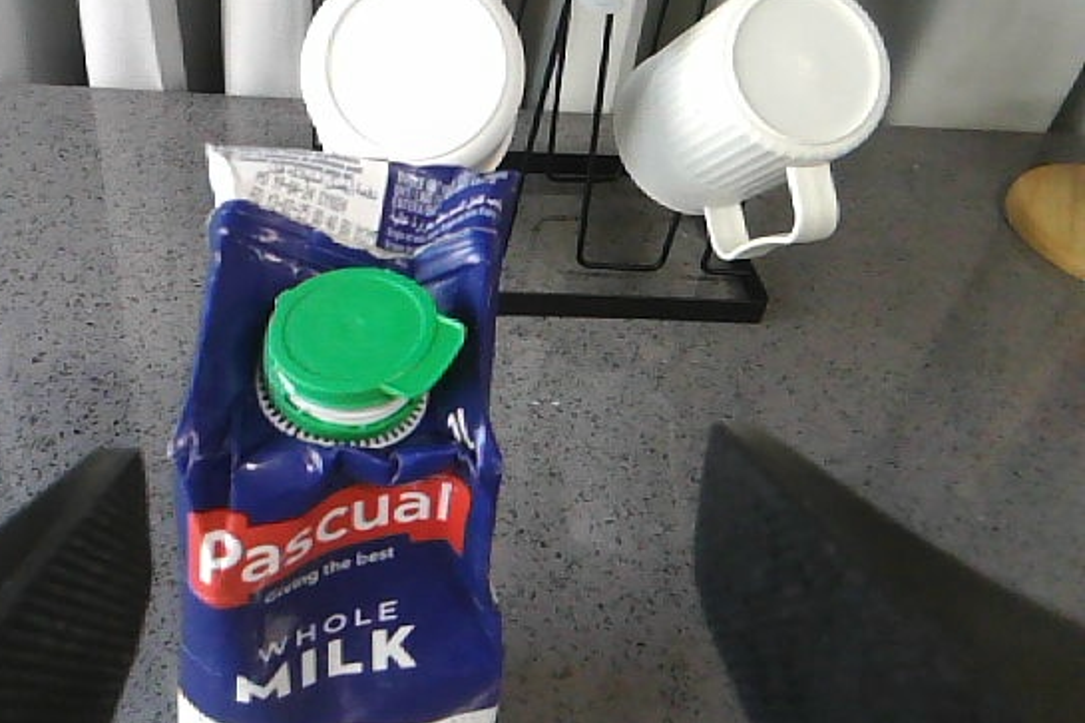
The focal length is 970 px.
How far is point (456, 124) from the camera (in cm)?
36.1
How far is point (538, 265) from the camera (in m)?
0.492
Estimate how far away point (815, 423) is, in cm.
43.0
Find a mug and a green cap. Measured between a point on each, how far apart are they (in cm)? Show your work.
Mug: at (773, 86), depth ≈ 37.1 cm
Green cap: at (361, 343), depth ≈ 16.8 cm
Offset across the image ≈ 15.8 cm
Depth offset = 37.1 - 16.8 = 20.3 cm
Total distance = √(offset across the image² + depth offset²) = √(15.8² + 20.3²) = 25.7 cm
